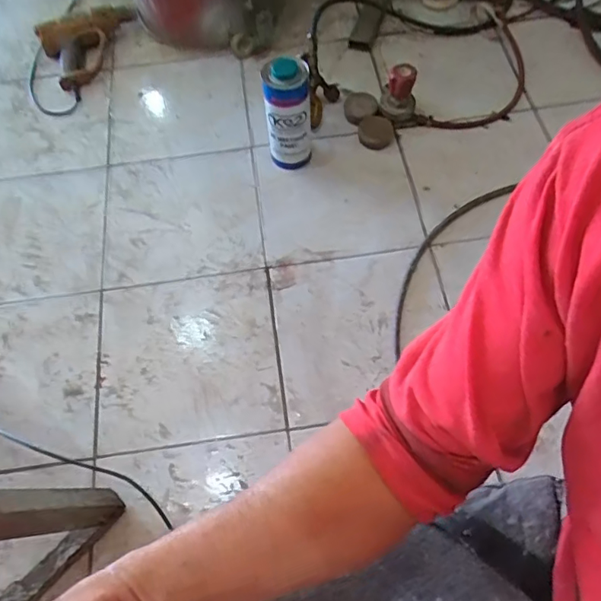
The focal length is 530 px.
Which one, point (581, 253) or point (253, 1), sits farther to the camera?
point (253, 1)

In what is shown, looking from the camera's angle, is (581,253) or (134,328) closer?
(581,253)

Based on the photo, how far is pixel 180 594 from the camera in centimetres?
32.6

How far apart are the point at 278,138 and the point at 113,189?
33.9cm

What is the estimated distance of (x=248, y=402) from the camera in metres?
0.861

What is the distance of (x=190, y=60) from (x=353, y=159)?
0.473 metres

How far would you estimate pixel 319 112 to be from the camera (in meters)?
1.190

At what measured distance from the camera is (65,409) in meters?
0.859

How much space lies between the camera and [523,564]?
0.442 m

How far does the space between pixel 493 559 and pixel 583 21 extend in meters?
1.252

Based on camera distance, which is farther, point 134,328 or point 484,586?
point 134,328

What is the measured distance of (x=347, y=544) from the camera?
363 mm

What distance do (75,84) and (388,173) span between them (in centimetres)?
73.6

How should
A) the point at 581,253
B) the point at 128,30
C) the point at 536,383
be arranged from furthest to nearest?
the point at 128,30 > the point at 536,383 > the point at 581,253

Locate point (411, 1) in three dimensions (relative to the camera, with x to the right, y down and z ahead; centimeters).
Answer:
(28.6, -77.3, 137.8)

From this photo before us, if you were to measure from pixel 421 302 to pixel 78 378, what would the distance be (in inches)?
23.20

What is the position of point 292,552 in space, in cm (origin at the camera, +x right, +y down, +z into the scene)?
(-0.5, 16.6, 35.2)

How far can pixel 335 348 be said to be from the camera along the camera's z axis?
89.8 cm

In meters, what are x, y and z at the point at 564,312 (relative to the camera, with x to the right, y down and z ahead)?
(0.133, 0.006, 0.270)

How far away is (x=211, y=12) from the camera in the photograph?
1243 mm

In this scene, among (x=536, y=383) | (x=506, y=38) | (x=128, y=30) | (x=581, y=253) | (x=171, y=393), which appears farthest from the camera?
(x=128, y=30)

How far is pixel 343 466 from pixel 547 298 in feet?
0.580

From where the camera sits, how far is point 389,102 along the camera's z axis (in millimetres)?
1120
